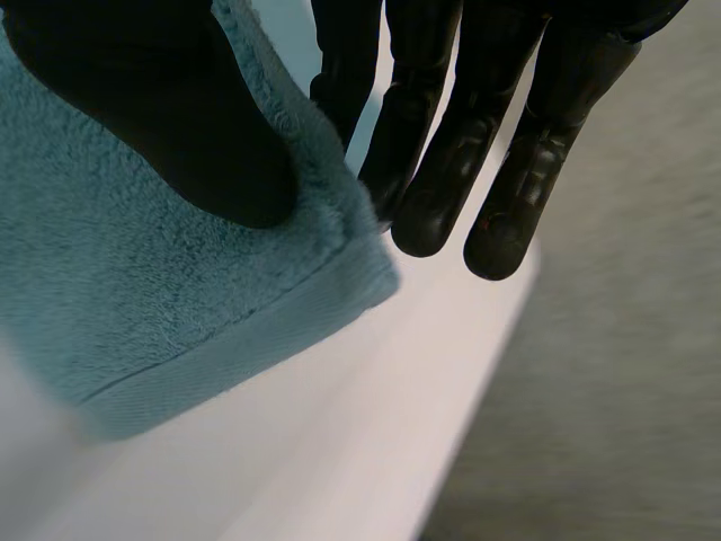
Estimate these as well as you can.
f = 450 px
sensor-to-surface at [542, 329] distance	72.8 cm
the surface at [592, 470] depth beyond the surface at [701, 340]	17.0 cm
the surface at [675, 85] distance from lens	51.0 cm
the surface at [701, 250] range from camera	56.6 cm
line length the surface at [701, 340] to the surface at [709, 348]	1.4 cm
